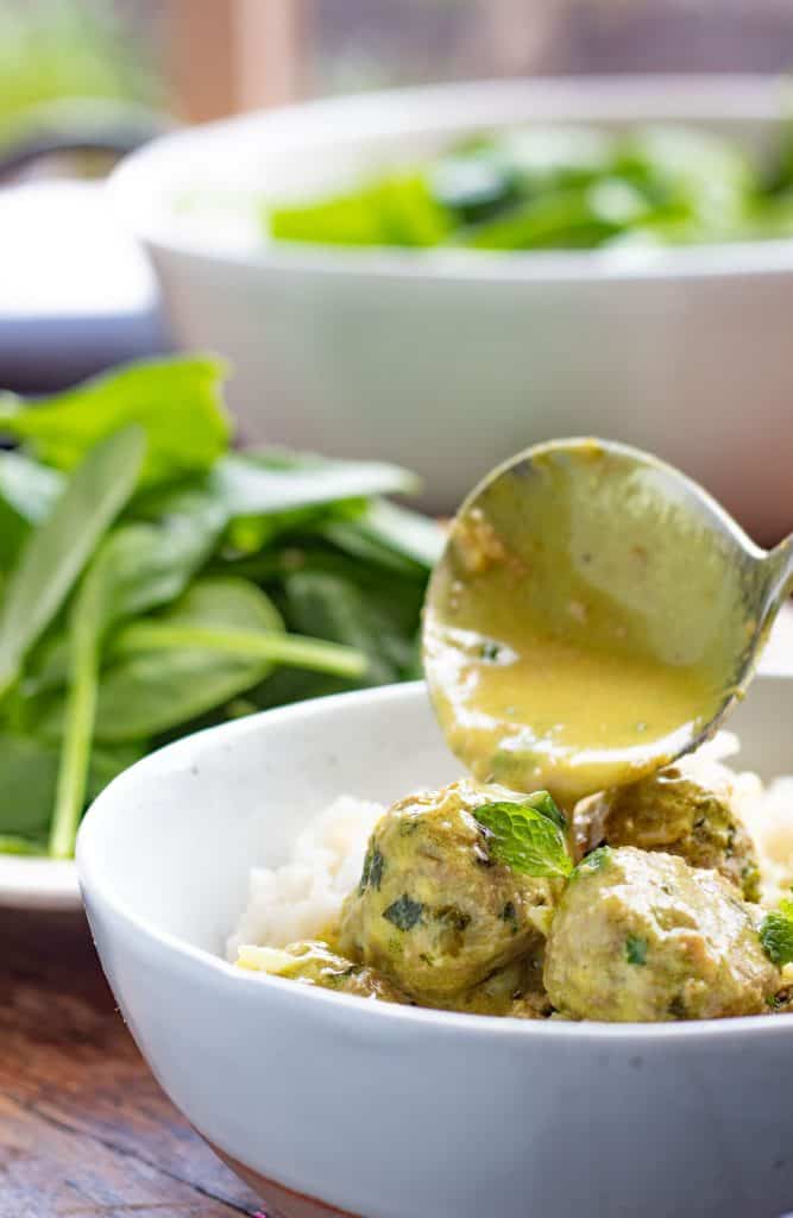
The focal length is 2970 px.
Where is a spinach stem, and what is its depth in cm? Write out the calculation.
Pixel: (245, 647)
Endpoints: (120, 632), (366, 661)
Span in pixels = sqrt((366 - 120)^2 + (661 - 632)^2) = 248 px
Actual span ≈ 6.0 cm
Distance from the camera = focal length * actual span / span in pixels = 2970 * 6.0 / 248 = 71.9 cm
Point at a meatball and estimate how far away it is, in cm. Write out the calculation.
Pixel: (654, 942)
Endpoints: (552, 924), (779, 973)
Span in pixels = sqrt((779 - 552)^2 + (973 - 924)^2) = 232 px
Actual span ≈ 3.8 cm
Distance from the camera = focal length * actual span / span in pixels = 2970 * 3.8 / 232 = 48.6 cm
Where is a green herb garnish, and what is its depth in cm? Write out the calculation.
Pixel: (527, 834)
Endpoints: (483, 805), (572, 865)
Span in pixels = sqrt((572 - 483)^2 + (865 - 805)^2) = 107 px
Actual span ≈ 1.8 cm
Distance from the camera = focal length * actual span / span in pixels = 2970 * 1.8 / 107 = 50.0 cm
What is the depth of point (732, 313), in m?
0.83
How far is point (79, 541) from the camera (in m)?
0.71
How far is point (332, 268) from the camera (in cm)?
84.2
